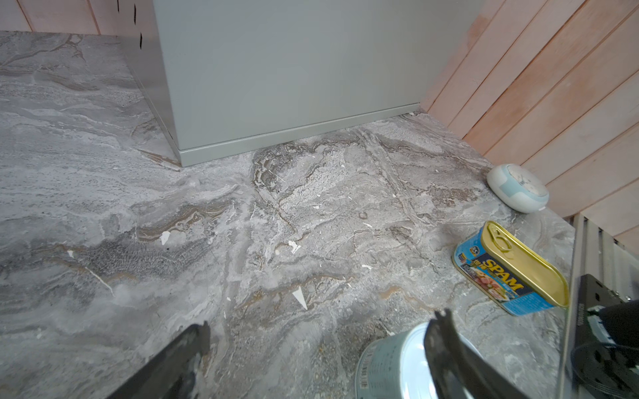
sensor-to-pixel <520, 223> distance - 394 millimeters.
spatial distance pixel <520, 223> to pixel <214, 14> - 521 millimeters.
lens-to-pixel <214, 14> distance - 172 millimeters.
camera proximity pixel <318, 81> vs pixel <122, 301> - Pixel <122, 301>.
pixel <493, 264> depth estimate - 252 millimeters.
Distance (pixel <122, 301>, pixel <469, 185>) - 510 millimeters.
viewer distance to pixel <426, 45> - 381 millimeters.
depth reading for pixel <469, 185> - 417 millimeters.
